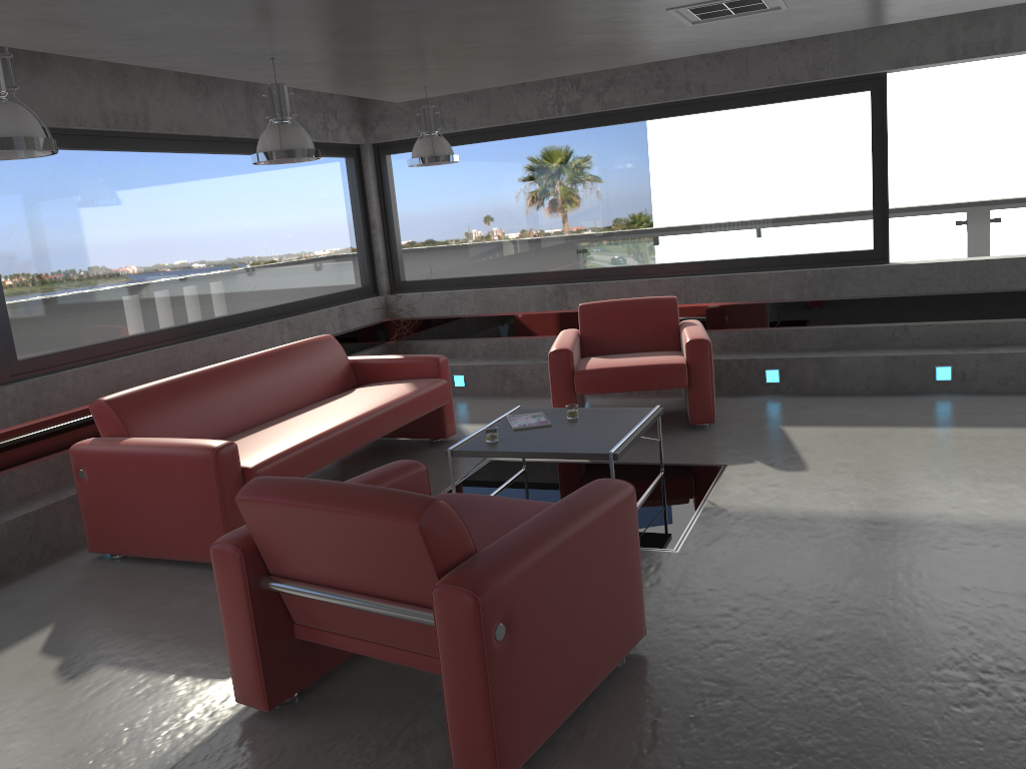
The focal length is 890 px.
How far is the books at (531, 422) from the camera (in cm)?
537.6
